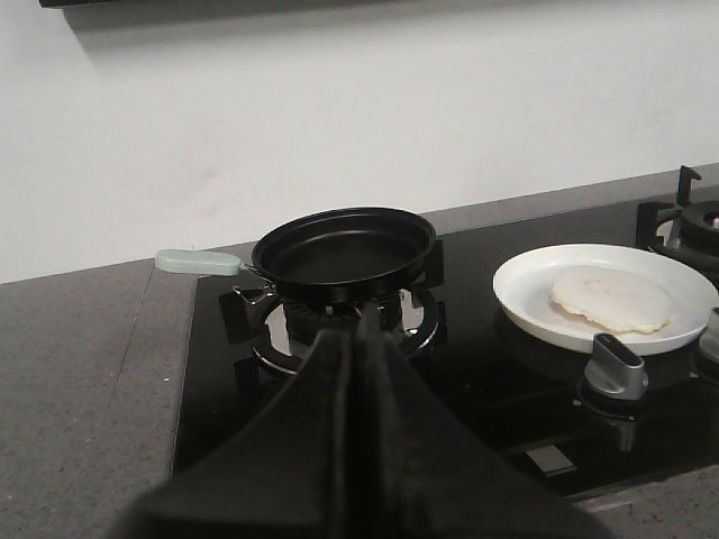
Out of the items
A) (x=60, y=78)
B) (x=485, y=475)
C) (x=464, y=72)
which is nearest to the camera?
(x=485, y=475)

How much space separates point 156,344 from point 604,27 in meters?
0.70

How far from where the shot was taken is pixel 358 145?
74.6 centimetres

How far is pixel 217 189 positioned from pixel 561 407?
1.655 ft

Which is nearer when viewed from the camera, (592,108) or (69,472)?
(69,472)

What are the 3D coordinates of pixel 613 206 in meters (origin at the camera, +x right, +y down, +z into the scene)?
(0.342, -0.052, 0.750)

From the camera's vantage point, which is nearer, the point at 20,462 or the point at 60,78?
the point at 20,462

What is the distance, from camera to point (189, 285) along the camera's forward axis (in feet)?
2.13

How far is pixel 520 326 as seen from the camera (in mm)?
482

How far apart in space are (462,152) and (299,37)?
273mm

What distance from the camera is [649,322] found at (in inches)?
17.89

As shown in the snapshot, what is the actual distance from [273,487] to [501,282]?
500mm

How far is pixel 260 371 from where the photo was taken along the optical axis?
0.47 metres

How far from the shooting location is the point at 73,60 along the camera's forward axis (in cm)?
62.8

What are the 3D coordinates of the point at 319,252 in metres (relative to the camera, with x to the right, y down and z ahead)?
(-0.041, 0.008, 0.550)

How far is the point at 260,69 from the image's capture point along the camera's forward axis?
67.9 centimetres

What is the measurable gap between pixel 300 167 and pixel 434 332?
34.2 centimetres

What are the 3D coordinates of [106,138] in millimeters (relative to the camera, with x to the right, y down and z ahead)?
(-307, -128, 670)

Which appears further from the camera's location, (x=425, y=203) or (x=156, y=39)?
(x=425, y=203)

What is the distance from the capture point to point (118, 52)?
25.04 inches

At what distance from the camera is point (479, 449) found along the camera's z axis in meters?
0.07

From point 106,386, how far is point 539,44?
662mm

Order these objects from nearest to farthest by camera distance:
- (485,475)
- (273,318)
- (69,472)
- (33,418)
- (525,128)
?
(485,475), (69,472), (33,418), (273,318), (525,128)
